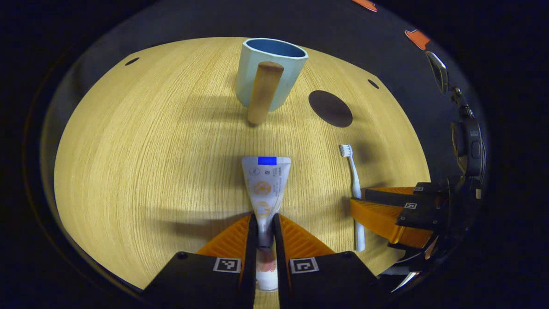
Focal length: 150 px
Compute the depth of the spot at (160,168) in camera coordinates. Answer in m. Leave out the unit. -> 0.156
What's the distance to the wooden table at (144,165) from the camera position in m? Leave out the unit. -> 0.150
distance from the wooden table at (144,165) to the spot at (261,144) in m? Leave out the unit. -> 0.175
Is the spot at (261,144) or the spot at (214,172) the nearer one? -> spot at (214,172)
How far does the spot at (331,233) lie from the point of view of this shot in m? Leave out the unit. -> 0.169
Can you tell me which is farther away, the spot at (172,151) or the spot at (192,74)? -> spot at (192,74)
The spot at (386,106) is how far from the camera in m? Leave out the unit. -> 0.357
